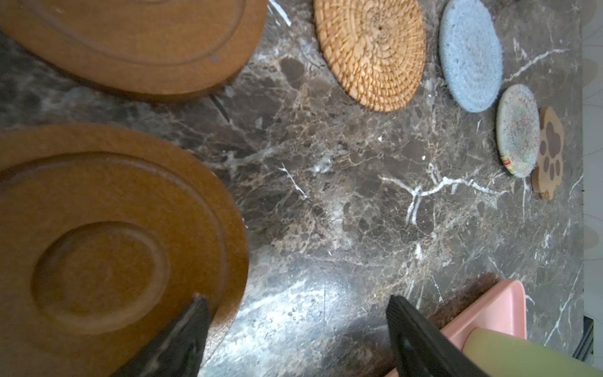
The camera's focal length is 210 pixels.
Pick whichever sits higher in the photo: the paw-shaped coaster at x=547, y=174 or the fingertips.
the paw-shaped coaster at x=547, y=174

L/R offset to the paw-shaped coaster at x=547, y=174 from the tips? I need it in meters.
right 0.365 meters

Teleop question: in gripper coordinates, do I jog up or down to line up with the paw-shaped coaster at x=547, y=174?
down

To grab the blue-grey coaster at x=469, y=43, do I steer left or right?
right

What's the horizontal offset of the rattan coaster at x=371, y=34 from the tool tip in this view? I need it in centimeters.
right 5.3 centimeters

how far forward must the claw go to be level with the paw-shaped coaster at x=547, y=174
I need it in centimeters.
21.6 centimeters

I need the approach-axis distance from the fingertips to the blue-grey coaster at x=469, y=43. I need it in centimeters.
17.6 centimeters

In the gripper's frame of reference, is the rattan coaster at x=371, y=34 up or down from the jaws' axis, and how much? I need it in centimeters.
up 11.2 centimeters

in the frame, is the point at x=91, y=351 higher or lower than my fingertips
lower

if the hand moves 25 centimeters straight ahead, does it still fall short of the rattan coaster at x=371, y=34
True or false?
false

